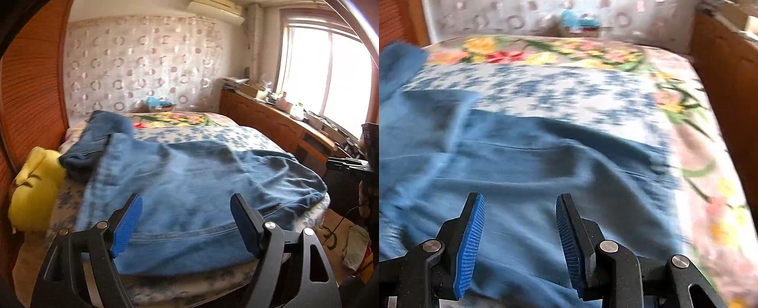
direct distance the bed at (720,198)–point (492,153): 0.556 m
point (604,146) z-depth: 0.277 m
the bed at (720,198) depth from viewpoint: 0.521 m
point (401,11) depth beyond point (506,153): 0.606 m
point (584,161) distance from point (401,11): 1.278 m
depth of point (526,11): 1.683 m
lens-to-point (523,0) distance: 1.620 m
